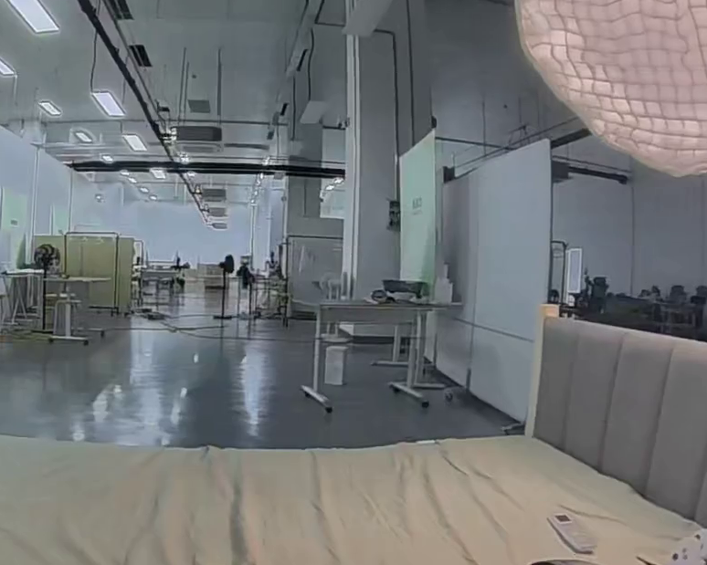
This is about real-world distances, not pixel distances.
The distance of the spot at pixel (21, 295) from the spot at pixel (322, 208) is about 4.36m.
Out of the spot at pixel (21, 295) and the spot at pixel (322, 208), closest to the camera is the spot at pixel (21, 295).
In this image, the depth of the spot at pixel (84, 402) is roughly 3.11m.
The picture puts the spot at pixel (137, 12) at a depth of 6.58m.
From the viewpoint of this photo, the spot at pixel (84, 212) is 6.72m away.
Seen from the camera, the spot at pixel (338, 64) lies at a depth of 7.12m.
